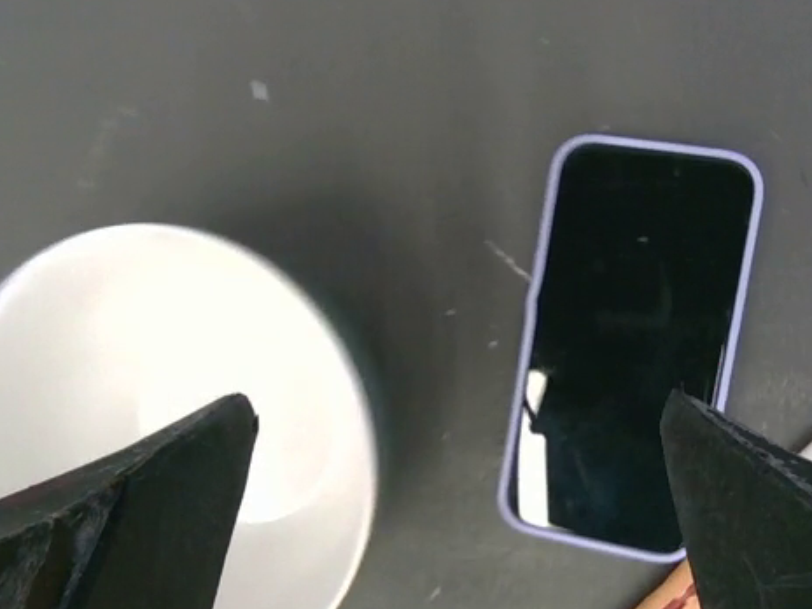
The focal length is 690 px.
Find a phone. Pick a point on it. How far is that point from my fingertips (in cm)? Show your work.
Where the fingertips would meet: pixel (458, 408), depth ≈ 14.9 cm
Phone: pixel (648, 221), depth ≈ 24.7 cm
Forward = object depth - fingertip depth = 24.7 - 14.9 = 9.8 cm
Right of the fingertips ≈ 6.6 cm
Down from the fingertips ≈ -5.4 cm
Total distance = √(forward² + right² + down²) = √(9.8² + 6.6² + (-5.4)²) = 13.0 cm
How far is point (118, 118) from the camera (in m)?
0.29
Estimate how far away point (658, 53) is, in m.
0.25
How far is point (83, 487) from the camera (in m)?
0.09
